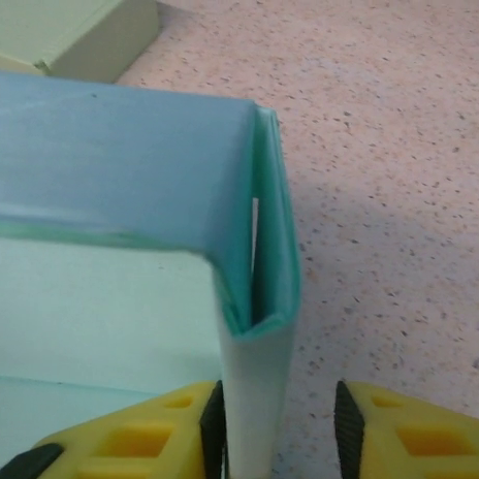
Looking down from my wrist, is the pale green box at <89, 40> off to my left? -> yes
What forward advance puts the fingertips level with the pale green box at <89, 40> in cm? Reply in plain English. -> It's 18.3 cm.
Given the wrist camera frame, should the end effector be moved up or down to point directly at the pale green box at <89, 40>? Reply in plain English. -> Needs to go up.
